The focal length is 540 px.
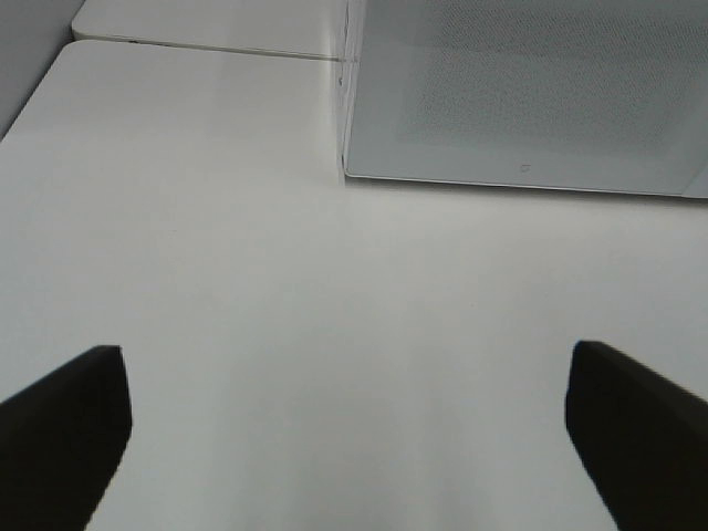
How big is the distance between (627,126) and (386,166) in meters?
0.214

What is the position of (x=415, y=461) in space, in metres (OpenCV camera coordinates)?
(0.042, 0.146, 0.363)

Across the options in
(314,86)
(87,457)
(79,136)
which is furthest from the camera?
(314,86)

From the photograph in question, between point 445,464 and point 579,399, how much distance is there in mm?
272

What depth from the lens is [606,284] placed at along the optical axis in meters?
0.477

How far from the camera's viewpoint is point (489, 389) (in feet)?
1.319

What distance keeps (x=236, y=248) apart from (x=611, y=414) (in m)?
0.401

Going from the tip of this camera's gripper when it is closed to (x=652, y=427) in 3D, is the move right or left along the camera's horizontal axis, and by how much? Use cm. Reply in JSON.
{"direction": "right", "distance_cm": 5.0}

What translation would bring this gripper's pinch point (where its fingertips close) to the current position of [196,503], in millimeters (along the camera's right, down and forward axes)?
(-95, 129, 216)

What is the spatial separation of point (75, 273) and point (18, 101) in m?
0.255

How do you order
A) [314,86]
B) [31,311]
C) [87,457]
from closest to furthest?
[87,457] < [31,311] < [314,86]

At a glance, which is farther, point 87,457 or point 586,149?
point 586,149

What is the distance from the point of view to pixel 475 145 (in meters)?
0.499

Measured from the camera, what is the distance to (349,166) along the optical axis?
1.689ft

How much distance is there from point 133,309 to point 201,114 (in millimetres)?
257

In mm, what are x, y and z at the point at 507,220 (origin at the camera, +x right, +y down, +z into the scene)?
(148, -20, 521)

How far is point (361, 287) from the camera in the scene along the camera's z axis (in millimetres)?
457

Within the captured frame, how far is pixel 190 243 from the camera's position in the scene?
47.4 centimetres

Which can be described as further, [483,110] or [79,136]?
[79,136]

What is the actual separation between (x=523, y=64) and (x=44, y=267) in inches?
16.50

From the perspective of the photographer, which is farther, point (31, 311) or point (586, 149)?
point (586, 149)

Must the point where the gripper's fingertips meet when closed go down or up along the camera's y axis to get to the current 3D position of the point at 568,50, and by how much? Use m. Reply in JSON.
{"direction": "up", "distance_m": 0.181}

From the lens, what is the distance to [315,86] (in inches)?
25.58

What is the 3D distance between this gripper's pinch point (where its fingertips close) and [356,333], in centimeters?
30.8

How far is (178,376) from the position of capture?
15.40 inches

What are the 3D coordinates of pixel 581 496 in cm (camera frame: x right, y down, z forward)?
(14.8, 16.5, 35.7)

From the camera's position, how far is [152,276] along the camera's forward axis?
44.9cm
